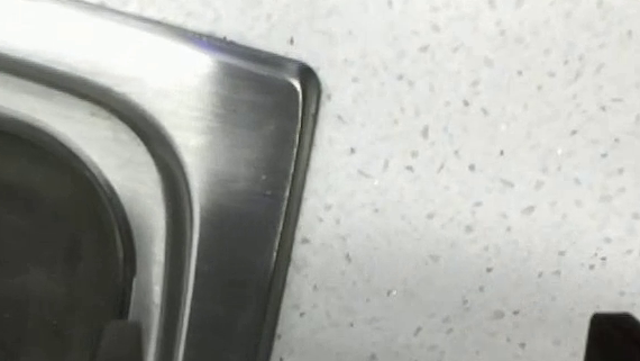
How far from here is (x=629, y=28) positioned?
309 mm

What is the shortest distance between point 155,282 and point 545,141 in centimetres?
14.3

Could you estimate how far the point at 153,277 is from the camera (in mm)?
277

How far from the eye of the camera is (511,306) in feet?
0.977

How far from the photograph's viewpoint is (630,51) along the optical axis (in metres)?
0.309

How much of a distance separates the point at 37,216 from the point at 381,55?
0.162 metres

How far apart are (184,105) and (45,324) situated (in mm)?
155

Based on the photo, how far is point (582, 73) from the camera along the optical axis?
0.305 metres

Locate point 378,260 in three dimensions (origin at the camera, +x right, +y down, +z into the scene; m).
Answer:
(0.020, 0.028, 0.289)

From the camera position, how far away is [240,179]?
0.282 meters

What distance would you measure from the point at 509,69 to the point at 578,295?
3.26 inches

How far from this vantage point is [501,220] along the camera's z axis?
298 mm

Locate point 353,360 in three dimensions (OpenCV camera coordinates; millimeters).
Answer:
(11, 63, 288)

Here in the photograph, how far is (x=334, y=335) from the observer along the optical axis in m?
0.285

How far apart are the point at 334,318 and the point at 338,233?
1.17 inches

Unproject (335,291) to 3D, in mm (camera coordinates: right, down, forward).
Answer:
(5, 38, 285)

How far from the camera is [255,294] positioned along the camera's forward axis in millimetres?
286

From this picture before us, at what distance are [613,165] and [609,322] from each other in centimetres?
16.1
